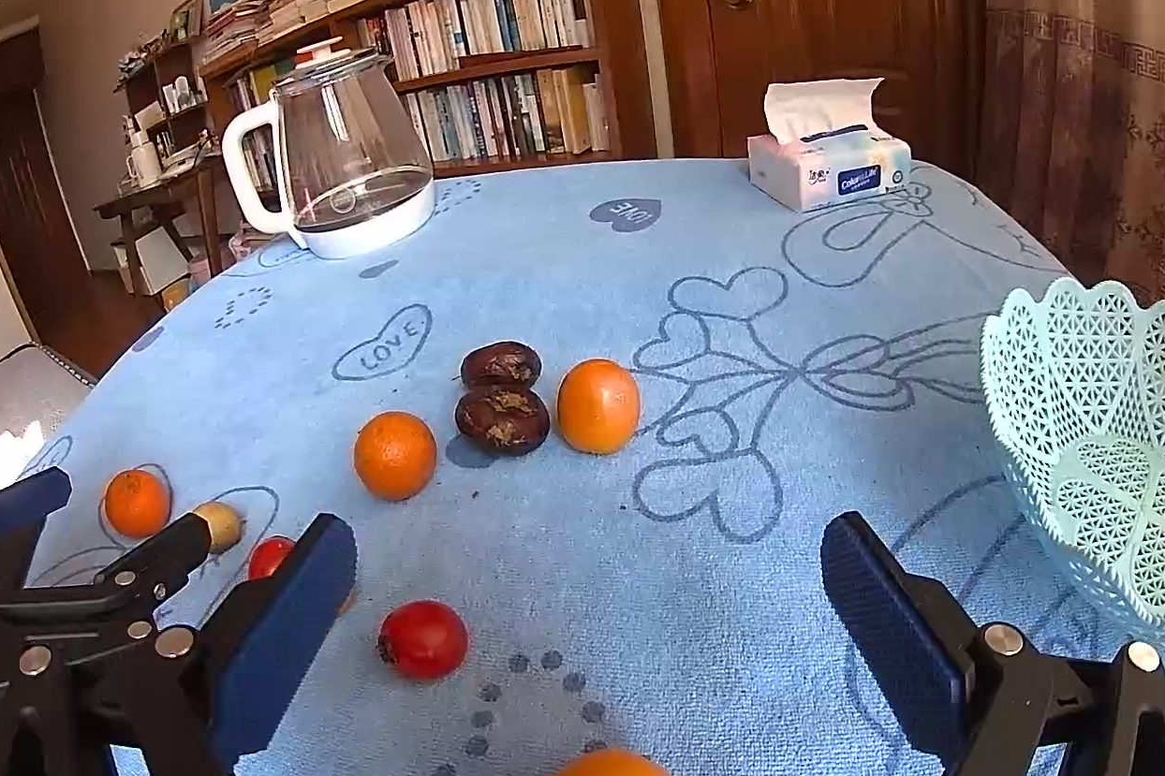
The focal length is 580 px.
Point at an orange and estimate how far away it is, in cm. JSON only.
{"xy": [393, 447], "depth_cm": 23.6}
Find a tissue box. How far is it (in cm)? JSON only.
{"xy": [851, 165], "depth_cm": 43.1}
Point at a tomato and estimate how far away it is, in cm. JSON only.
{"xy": [425, 637], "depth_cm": 16.8}
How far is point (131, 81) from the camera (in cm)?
203.6
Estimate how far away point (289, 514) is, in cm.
24.8
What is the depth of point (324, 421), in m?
0.306
